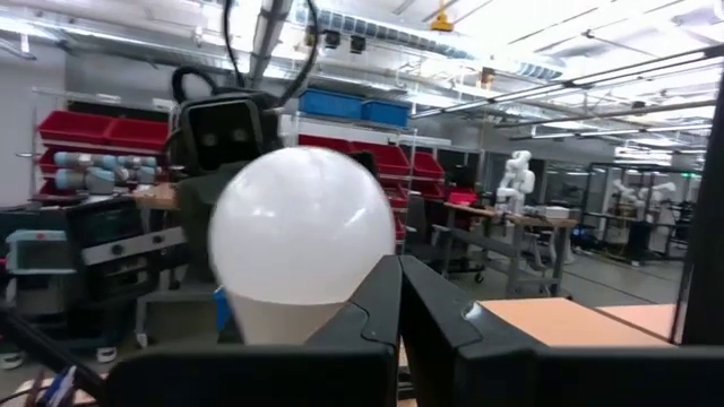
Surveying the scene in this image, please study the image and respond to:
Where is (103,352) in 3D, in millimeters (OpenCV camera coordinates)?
(-1468, 832, 2043)

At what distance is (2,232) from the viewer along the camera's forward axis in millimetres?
1911

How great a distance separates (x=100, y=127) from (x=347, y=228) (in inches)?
170.91

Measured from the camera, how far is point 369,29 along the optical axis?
4.087m

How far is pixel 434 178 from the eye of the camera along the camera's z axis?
4.390 m

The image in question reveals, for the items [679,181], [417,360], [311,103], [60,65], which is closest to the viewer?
[417,360]

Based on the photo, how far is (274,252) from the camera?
102 millimetres

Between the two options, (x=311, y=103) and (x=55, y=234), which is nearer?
(x=55, y=234)

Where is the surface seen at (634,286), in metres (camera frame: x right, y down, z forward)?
(3.137, 0.950, 4.202)

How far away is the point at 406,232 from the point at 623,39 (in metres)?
3.326

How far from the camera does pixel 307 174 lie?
111mm

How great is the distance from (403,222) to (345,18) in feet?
7.370

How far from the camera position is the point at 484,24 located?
13.608 ft

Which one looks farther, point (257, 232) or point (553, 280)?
point (553, 280)

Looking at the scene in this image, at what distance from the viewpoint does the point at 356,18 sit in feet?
12.605

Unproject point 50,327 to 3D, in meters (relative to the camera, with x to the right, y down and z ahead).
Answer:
(-1.777, 0.695, 2.055)

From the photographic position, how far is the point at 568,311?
1222 millimetres

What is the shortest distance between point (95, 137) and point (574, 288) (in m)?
5.031

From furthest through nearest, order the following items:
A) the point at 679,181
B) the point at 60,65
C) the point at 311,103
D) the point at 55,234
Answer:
the point at 679,181 → the point at 60,65 → the point at 311,103 → the point at 55,234

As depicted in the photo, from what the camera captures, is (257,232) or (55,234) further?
(55,234)

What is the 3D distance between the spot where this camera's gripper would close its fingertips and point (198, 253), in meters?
0.146

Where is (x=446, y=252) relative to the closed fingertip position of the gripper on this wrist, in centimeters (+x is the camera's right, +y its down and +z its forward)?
(90.2, 51.1, 393.3)

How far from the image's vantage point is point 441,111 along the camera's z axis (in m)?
5.458

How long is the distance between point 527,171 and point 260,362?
135.67 inches

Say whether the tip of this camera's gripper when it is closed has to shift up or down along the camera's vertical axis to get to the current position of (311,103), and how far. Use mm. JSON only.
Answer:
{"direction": "up", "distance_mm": 924}

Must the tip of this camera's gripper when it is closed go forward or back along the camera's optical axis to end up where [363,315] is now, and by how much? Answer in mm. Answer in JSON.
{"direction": "back", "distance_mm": 42}

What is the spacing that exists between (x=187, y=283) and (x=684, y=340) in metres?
2.726
